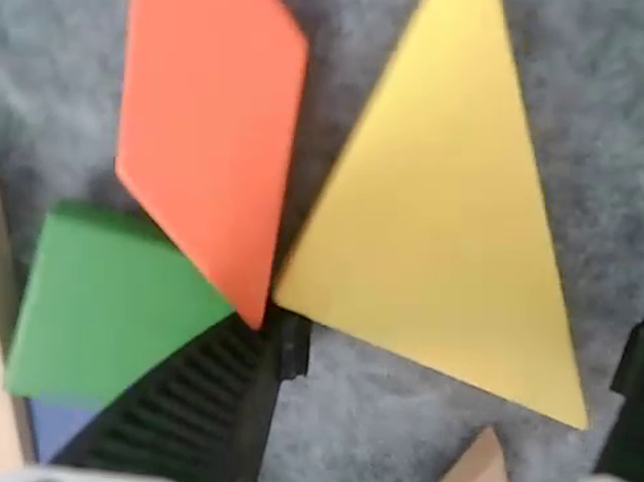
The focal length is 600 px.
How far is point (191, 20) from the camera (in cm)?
8.4
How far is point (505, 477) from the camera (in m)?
0.126
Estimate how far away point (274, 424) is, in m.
0.129
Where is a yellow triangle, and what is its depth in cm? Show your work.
Location: (423, 254)
Opposite edges: (311, 215), (537, 170)
Span in pixels = sqrt((537 - 311)^2 + (215 - 170)^2) = 230 px
Actual span ≈ 3.7 cm
Distance from the camera = focal length * actual span / span in pixels = 600 * 3.7 / 230 = 9.7 cm
